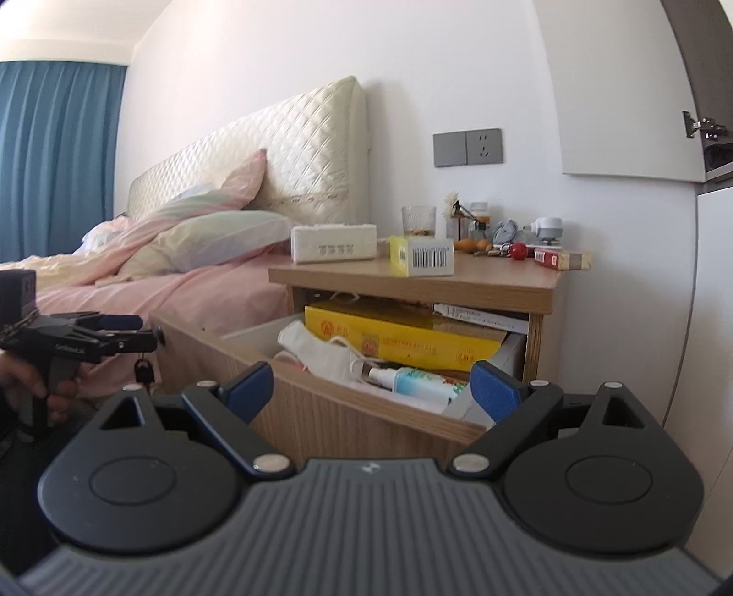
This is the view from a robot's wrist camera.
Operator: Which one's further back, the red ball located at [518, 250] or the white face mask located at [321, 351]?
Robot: the red ball
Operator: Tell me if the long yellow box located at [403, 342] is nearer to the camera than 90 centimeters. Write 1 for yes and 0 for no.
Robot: 1
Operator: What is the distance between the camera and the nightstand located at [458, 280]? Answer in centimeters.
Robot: about 33.9 centimeters
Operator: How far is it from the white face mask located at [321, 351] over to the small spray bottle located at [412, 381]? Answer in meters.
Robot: about 0.129 meters
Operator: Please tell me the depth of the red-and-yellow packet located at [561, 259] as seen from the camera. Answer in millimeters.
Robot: about 387 millimeters
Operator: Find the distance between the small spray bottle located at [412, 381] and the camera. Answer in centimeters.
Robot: about 35.7 centimeters
